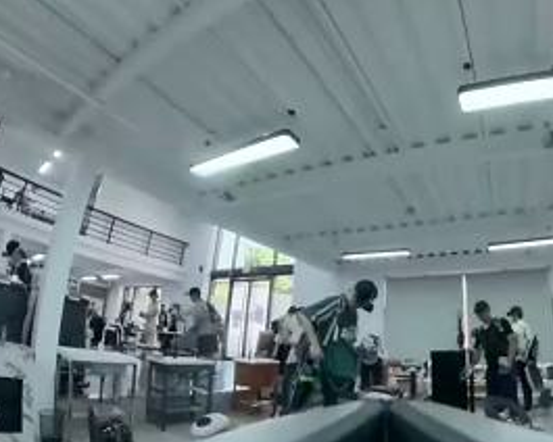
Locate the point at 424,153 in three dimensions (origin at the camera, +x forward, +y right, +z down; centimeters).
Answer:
(253.3, 126.8, -63.0)

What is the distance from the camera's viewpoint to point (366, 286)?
7.242 ft

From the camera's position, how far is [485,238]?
3508mm

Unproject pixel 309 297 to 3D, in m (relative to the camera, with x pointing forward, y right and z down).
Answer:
(4.595, 0.461, 1.126)

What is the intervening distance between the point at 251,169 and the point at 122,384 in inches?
105.86

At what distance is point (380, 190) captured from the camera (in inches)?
135.86

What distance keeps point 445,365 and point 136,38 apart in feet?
13.511

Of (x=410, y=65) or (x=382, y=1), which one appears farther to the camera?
(x=410, y=65)

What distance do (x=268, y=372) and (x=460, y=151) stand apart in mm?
3918

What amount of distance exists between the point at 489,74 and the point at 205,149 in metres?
2.635

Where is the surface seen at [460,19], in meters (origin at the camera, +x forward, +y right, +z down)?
(1.418, 0.941, -1.191)

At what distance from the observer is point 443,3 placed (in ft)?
4.478

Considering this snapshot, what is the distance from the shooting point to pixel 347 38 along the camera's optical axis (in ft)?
5.836

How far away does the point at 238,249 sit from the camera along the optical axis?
5.343 meters

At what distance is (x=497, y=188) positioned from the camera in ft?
9.585

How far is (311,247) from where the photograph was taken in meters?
4.506

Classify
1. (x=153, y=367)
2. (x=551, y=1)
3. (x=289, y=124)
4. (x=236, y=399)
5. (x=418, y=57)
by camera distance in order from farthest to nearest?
(x=236, y=399)
(x=153, y=367)
(x=289, y=124)
(x=418, y=57)
(x=551, y=1)

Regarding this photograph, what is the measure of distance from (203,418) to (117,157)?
2.863m

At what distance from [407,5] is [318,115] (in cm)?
117.0

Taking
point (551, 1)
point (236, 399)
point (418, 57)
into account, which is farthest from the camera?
point (236, 399)

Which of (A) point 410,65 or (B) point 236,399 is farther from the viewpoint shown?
(B) point 236,399

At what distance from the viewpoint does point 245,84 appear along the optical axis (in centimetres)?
234.1
